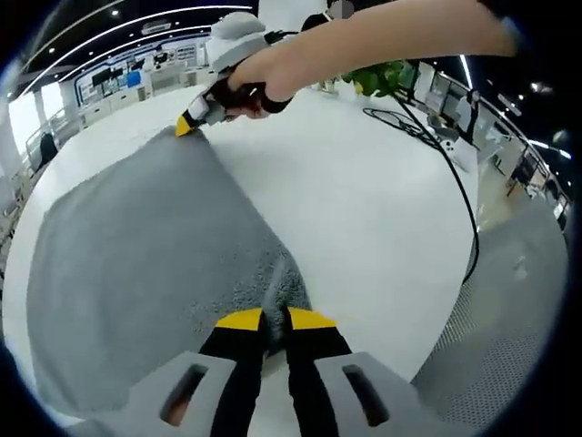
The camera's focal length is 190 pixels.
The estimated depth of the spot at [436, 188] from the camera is 10.7 in.
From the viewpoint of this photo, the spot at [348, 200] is 8.5 in away.
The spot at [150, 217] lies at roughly 6.2 in from the camera.
